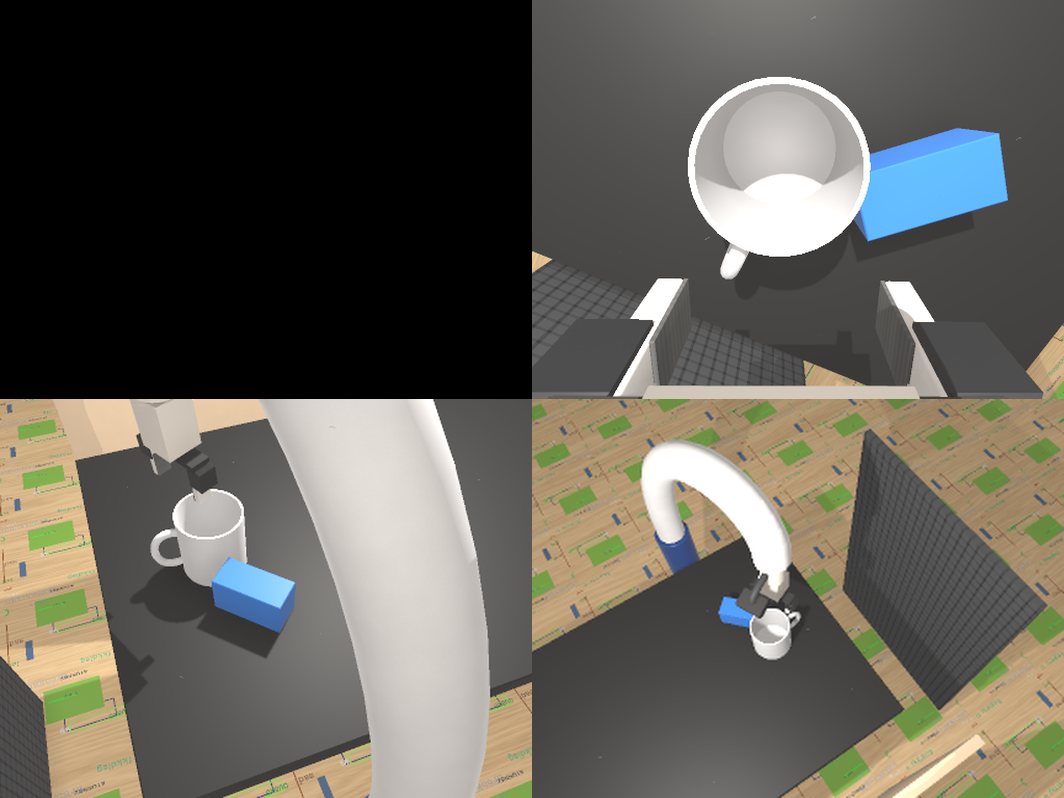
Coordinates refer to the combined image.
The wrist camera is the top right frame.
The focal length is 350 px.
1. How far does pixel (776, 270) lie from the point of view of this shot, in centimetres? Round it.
It's roughly 28 centimetres from the lens.
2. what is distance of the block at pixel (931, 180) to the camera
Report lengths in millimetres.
It's about 215 millimetres away.
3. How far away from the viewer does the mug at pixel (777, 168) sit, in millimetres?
Its depth is about 257 millimetres.
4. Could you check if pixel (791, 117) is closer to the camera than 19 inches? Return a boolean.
true
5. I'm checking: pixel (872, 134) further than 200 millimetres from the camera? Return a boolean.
true
